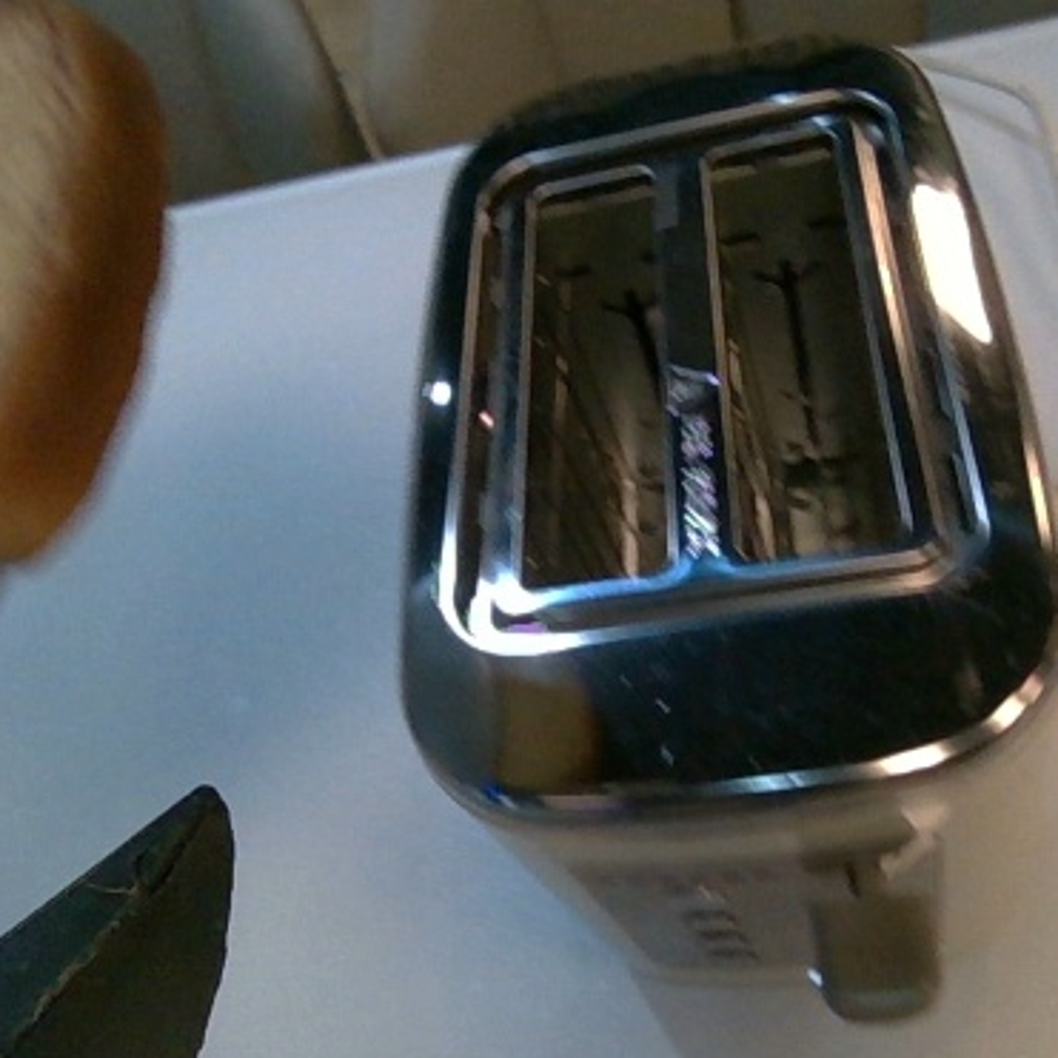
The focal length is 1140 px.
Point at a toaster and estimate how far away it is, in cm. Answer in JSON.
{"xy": [734, 568], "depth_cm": 25.3}
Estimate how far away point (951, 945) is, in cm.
37.9
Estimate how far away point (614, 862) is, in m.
0.254
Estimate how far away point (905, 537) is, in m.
0.249
